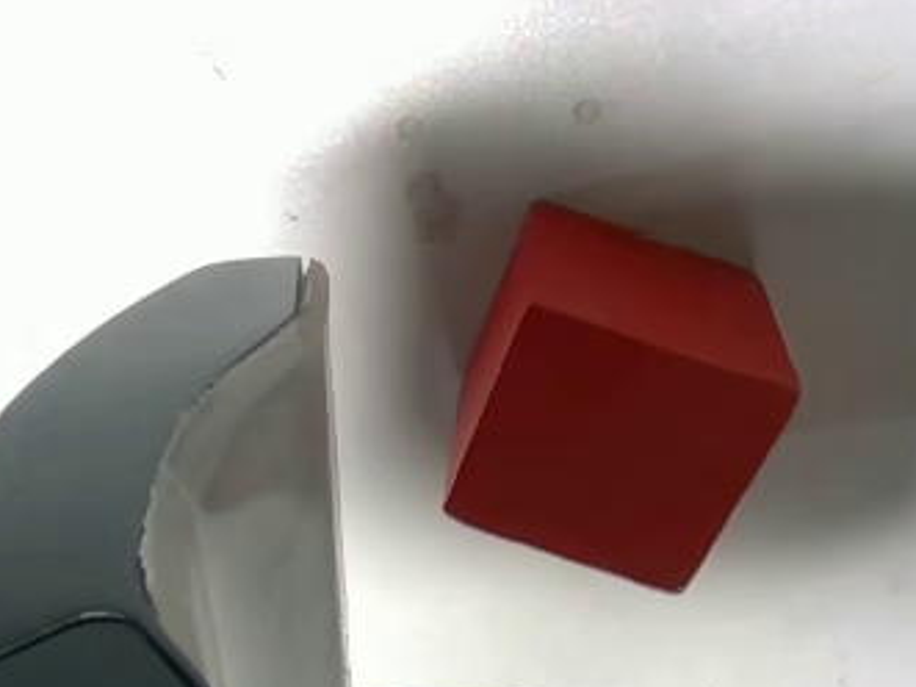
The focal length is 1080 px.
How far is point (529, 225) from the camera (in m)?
0.176
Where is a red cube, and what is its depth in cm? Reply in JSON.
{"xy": [629, 394], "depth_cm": 15.0}
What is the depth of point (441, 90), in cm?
17.4
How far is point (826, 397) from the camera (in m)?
0.188
